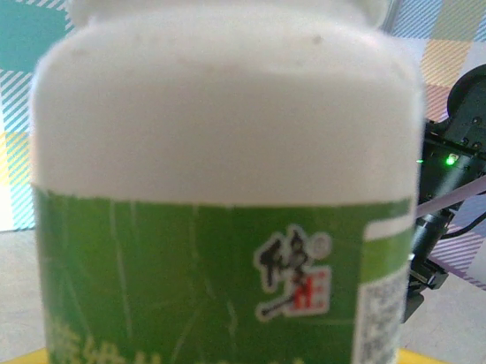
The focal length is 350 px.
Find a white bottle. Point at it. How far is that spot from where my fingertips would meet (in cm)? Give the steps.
Where the fingertips would meet: pixel (217, 344), depth ≈ 9.3 cm
White bottle: pixel (229, 133), depth ≈ 4.2 cm
Ahead = object depth - fingertip depth = 4.2 - 9.3 = -5.1 cm
Right of the fingertips ≈ 0.1 cm
Down from the fingertips ≈ -4.5 cm
Distance = √(ahead² + right² + down²) = √((-5.1)² + 0.1² + (-4.5)²) = 6.8 cm
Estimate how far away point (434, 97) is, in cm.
75.6
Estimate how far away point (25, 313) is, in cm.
41.8
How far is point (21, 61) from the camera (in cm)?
49.2
